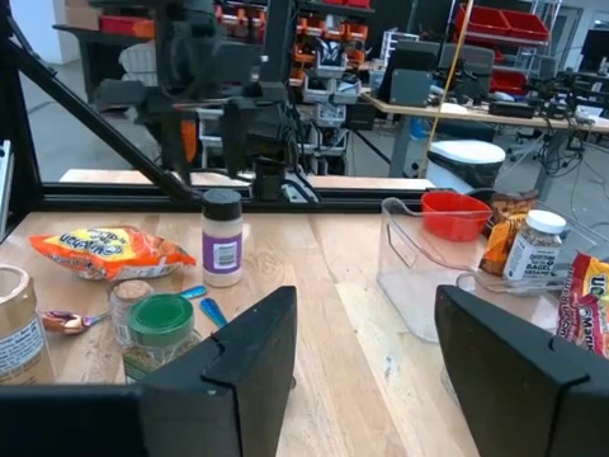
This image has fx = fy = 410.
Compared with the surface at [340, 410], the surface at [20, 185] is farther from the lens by 24 centimeters.
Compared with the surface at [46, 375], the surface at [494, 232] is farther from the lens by 24 centimeters.
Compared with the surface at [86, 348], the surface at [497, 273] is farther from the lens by 17 centimeters.
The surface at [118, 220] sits 63 centimeters from the camera.
